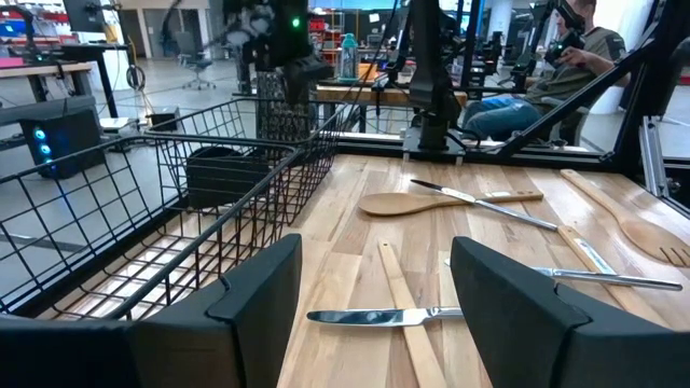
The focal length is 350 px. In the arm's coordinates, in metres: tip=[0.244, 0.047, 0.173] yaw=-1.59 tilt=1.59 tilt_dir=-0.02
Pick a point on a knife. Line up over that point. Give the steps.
Knife: at (408, 317)
Where the gripper would land: below the image
Error right in the image ≈ 0.046 m
Error up in the image ≈ 0.164 m
Image right, in the arm's axes = (cos(yaw), sin(yaw)) = (cos(-1.59), sin(-1.59)) = (-0.019, -1.000)
Image up, in the arm's axes = (-sin(yaw), cos(yaw)) = (1.000, -0.019)
Move = error right × image right + error up × image up = 0.046 × (-0.019, -1.000) + 0.164 × (1.000, -0.019) = (0.163, -0.049) m
New position = tip + move = (0.244, 0.047) + (0.163, -0.049) = (0.407, -0.002) m
Length of the move = √(0.163² + (-0.049)²) = 0.170 m
Lined up before moving (within 0.02 m)? 0.170 ≥ 0.02, so no
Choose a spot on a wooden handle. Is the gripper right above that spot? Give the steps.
Wooden handle: at (425, 362)
Where the gripper would land: below the image
Error right in the image ≈ 0.052 m
Error up in the image ≈ 0.117 m
Image right, in the arm's axes = (cos(yaw), sin(yaw)) = (cos(-1.59), sin(-1.59)) = (-0.019, -1.000)
Image up, in the arm's axes = (-sin(yaw), cos(yaw)) = (1.000, -0.019)
Move = error right × image right + error up × image up = 0.052 × (-0.019, -1.000) + 0.117 × (1.000, -0.019) = (0.116, -0.054) m
New position = tip + move = (0.244, 0.047) + (0.116, -0.054) = (0.360, -0.007) m
Length of the move = √(0.116² + (-0.054)²) = 0.128 m
Lined up (within 0.02 m)? 0.128 ≥ 0.02, so no
